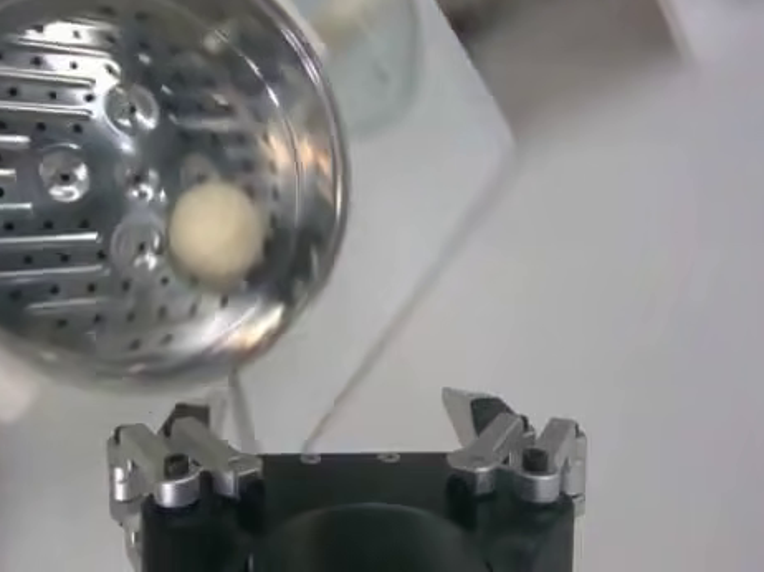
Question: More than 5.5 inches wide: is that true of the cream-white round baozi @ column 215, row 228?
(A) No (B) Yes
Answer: (A) No

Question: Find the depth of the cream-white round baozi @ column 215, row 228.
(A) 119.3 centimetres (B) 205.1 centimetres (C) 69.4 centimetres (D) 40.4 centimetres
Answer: (D) 40.4 centimetres

